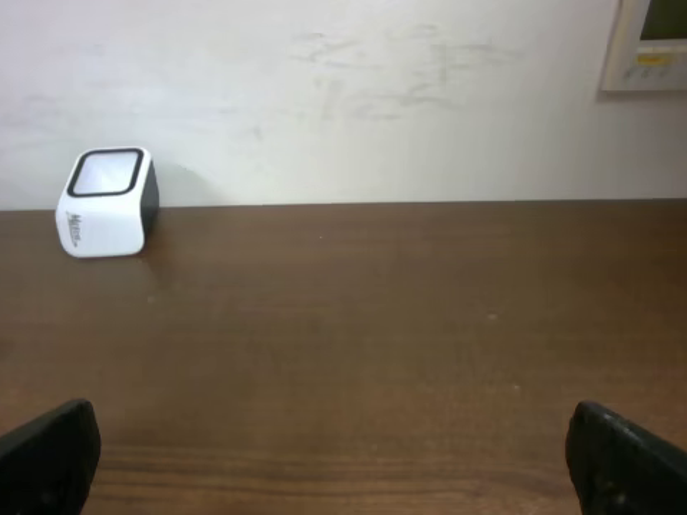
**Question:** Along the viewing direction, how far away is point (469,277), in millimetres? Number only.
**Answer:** 464

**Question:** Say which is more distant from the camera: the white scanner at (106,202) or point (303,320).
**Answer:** white scanner at (106,202)

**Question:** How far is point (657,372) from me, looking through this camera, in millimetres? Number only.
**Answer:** 349

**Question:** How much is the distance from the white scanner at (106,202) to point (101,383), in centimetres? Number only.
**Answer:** 22.2

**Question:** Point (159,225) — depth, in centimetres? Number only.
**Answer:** 57.7

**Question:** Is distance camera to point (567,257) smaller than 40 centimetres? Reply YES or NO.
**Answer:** NO

